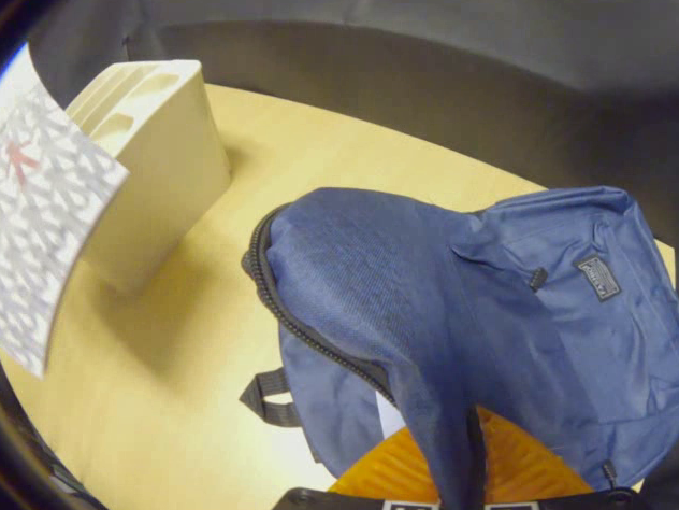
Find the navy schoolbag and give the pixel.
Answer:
(515,319)

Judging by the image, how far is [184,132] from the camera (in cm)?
30.5

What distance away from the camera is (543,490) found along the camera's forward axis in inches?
2.44

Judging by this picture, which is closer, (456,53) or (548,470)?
(548,470)

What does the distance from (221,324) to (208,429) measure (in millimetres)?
110

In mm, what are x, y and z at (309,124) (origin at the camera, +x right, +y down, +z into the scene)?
(-54, -211, 482)

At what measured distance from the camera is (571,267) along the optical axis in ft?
0.799

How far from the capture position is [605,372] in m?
0.195

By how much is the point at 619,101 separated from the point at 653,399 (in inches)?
11.63

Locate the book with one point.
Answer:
(26, 226)

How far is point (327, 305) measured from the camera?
125 millimetres

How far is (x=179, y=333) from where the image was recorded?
31.6cm

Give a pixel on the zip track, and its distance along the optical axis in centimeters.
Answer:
[292,324], 13.0 centimeters

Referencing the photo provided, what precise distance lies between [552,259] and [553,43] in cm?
22.4

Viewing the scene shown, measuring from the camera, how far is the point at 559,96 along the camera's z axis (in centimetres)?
25.5

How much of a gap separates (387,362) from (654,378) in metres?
0.236

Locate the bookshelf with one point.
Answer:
(160, 156)

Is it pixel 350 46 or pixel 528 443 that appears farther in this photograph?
pixel 350 46

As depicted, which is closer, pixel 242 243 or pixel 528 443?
pixel 528 443

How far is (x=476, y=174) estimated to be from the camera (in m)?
0.395

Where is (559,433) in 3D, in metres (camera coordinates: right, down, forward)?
(0.137, 0.135, 0.172)
